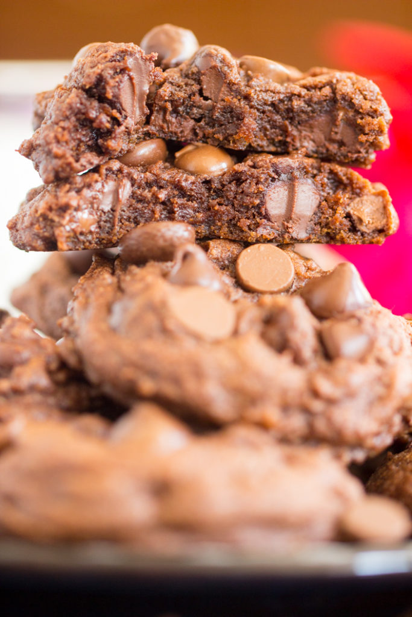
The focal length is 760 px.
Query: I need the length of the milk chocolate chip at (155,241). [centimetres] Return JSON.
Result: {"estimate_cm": 1.2}
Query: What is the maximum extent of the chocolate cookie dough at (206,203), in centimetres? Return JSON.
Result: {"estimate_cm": 6.3}
